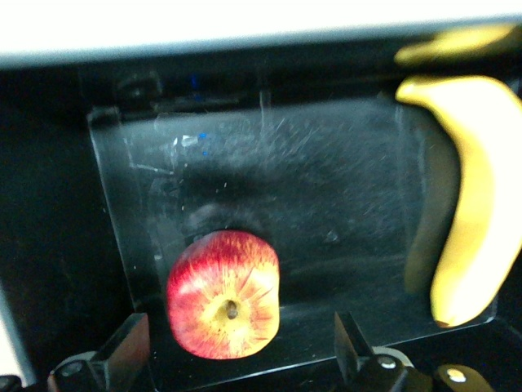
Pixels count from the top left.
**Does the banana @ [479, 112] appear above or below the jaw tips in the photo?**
above

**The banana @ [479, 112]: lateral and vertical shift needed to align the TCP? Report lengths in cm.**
15.3 centimetres to the right / 11.6 centimetres up

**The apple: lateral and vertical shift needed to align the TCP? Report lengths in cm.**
1.0 centimetres to the left / 2.1 centimetres up

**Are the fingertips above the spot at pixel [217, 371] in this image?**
yes

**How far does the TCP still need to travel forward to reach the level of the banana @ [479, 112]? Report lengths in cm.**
5.3 centimetres

